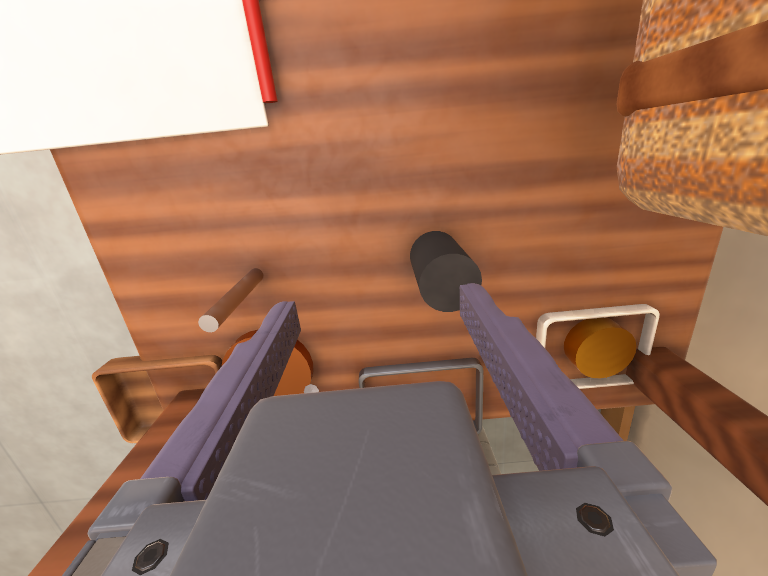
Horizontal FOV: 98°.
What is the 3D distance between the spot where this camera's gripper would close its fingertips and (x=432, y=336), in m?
0.27

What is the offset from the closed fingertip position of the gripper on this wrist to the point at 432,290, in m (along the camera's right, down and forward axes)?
(0.046, -0.008, 0.131)

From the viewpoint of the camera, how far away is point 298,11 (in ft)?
0.97

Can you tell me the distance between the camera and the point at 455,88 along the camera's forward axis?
31.9 centimetres

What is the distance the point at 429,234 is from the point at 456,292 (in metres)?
0.09

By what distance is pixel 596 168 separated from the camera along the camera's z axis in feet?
1.15

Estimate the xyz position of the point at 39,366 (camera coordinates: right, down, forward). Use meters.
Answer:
(-1.353, 0.308, 1.316)

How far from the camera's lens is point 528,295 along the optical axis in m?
0.40

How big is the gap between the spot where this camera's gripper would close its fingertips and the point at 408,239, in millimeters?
217

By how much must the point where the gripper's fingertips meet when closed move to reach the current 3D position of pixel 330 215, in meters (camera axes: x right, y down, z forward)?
(-0.055, -0.088, 0.194)

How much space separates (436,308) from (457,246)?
6.3 cm

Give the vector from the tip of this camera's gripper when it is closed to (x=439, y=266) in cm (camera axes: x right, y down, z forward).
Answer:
(5.1, -2.9, 12.3)

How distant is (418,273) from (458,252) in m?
0.04

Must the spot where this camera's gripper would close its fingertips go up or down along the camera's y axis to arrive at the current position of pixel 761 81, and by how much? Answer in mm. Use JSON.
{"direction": "up", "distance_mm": 101}

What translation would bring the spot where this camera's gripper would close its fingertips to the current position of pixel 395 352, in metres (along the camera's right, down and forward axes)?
(0.017, 0.073, 0.261)

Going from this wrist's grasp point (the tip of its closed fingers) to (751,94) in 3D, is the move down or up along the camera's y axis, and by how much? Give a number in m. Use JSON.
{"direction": "up", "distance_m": 0.099}

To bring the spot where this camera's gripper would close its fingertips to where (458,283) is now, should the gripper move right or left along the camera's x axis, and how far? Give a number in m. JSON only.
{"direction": "right", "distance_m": 0.069}

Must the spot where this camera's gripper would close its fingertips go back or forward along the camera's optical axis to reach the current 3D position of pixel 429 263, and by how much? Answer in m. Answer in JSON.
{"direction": "forward", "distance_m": 0.122}

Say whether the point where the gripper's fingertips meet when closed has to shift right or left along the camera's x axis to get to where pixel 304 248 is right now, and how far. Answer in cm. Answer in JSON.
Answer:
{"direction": "left", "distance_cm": 8.6}

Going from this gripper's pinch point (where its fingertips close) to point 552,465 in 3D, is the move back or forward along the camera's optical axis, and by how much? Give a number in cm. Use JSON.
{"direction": "back", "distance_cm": 9.1}
